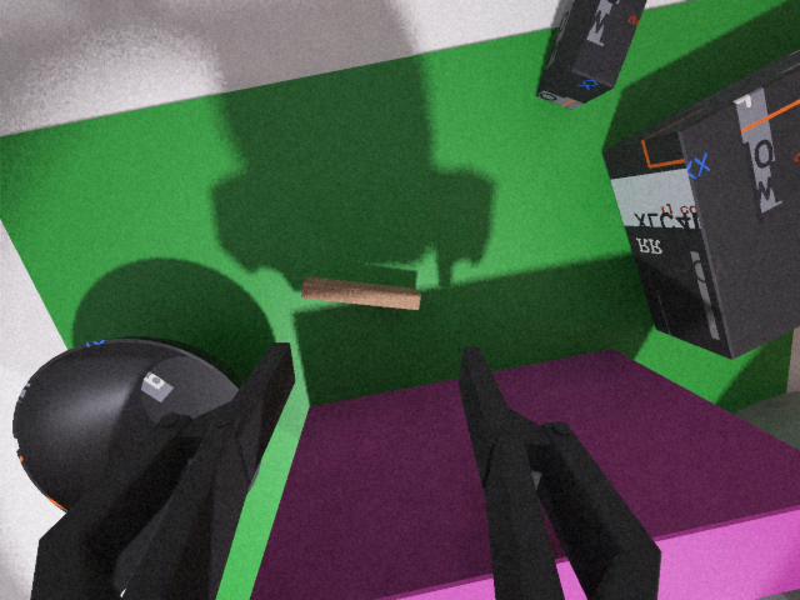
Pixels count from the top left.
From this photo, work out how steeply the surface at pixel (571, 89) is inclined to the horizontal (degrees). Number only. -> 90
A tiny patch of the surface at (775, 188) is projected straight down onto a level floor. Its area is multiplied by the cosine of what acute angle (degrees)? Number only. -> 0
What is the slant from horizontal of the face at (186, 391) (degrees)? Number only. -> 0
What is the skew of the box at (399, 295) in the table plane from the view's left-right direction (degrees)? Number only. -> 8
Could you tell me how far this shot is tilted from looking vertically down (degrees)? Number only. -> 15
